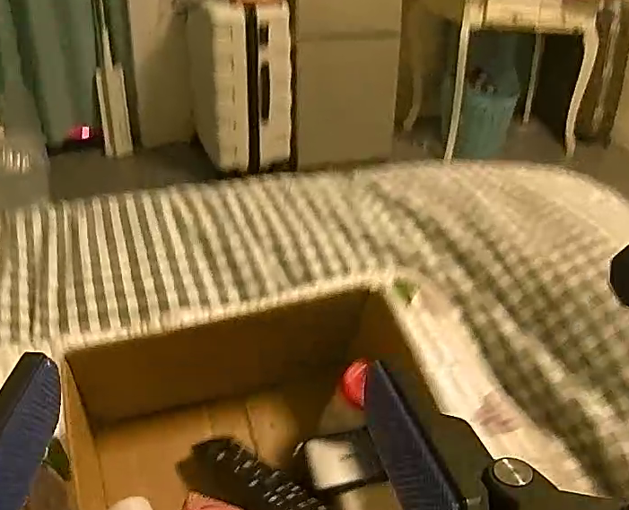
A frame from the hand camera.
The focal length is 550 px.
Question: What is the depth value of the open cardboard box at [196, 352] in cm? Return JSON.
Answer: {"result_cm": 36.4}

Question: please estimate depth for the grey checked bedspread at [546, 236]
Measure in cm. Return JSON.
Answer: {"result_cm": 52.6}

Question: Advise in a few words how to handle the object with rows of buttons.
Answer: Grip its sides, avoiding the buttons.

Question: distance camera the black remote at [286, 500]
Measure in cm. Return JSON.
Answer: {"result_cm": 34.3}

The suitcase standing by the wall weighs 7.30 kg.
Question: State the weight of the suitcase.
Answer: 7.30 kg

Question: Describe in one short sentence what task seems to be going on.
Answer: A gripper is reaching into an open box of small items, seemingly to pick up or drop off something.

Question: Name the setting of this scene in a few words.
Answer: A bedroom, on a bed.

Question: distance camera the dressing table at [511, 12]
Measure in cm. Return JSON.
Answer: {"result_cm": 183.0}

